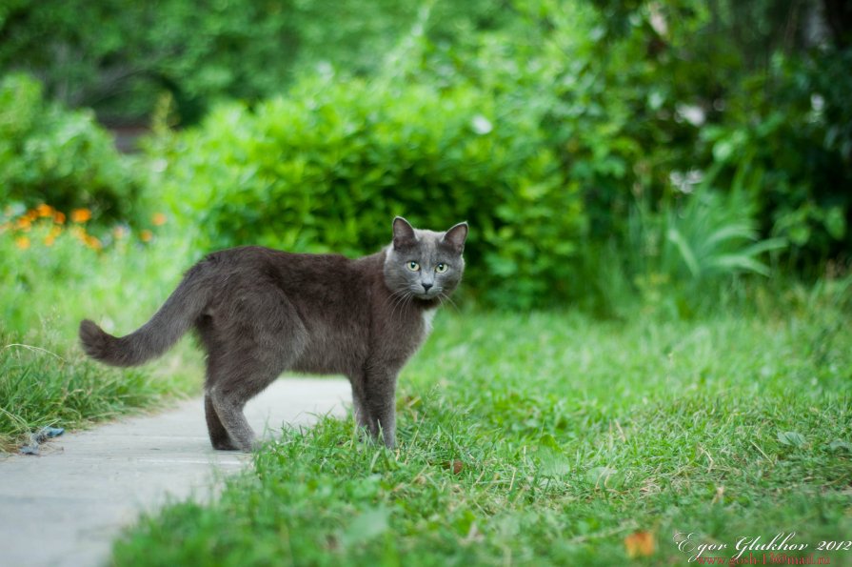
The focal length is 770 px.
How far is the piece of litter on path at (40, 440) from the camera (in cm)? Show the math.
Endpoints: (22, 454), (55, 427)
Physical size ≈ 16.7 cm
Size in pixels = √((55 − 22)² + (454 − 427)²) = 43 px
Depth = focal length × physical size ÷ size in pixels = 770 × 16.7 ÷ 43 = 299.0 cm
